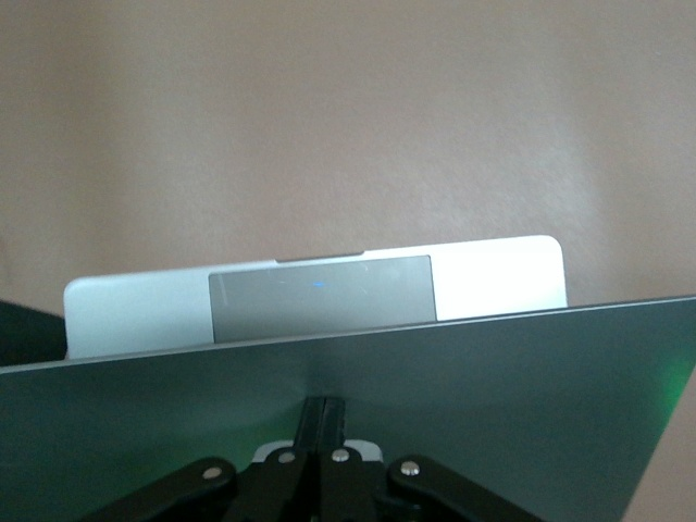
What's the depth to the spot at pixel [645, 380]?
The spot at pixel [645, 380] lies at roughly 16.1 cm from the camera.
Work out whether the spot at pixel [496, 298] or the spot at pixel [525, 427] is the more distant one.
In terms of distance to the camera, between the spot at pixel [496, 298] and the spot at pixel [525, 427] the larger belongs to the spot at pixel [496, 298].
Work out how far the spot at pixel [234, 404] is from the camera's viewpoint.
Measured from the camera, the spot at pixel [234, 404] is 15.6 cm away.
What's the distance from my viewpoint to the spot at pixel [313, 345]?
The estimated depth of the spot at pixel [313, 345] from the camera is 14.9 cm.
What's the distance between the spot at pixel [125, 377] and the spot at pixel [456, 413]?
The spot at pixel [125, 377] and the spot at pixel [456, 413] are 12.3 cm apart.
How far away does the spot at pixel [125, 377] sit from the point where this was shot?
Seen from the camera, the spot at pixel [125, 377] lies at a depth of 14.9 cm.
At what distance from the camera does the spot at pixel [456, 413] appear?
The distance from the camera to the spot at pixel [456, 413] is 16.3 cm.
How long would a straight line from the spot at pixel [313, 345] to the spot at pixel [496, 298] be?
A straight line from the spot at pixel [313, 345] to the spot at pixel [496, 298] would be 15.3 cm long.
